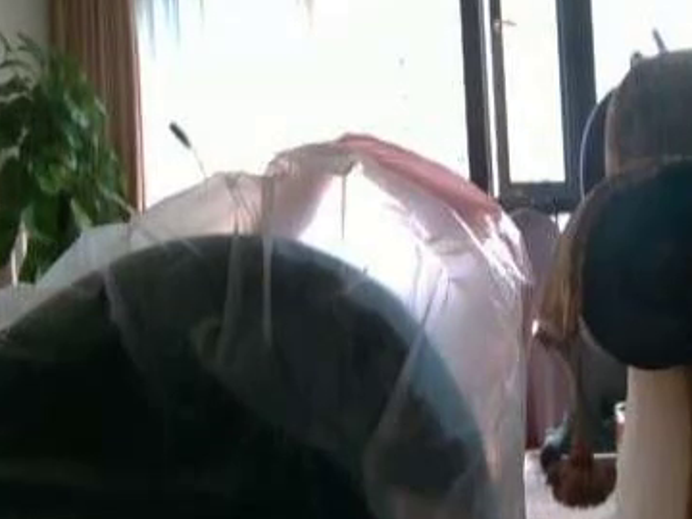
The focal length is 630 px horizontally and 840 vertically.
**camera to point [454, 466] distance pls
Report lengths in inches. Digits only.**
7.8

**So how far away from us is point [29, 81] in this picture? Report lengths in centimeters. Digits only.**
338.8

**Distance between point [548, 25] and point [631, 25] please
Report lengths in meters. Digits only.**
0.448

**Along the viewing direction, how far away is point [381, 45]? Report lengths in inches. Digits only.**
147.6

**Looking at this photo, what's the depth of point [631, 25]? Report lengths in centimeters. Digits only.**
331.5

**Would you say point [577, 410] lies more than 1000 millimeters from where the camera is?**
yes

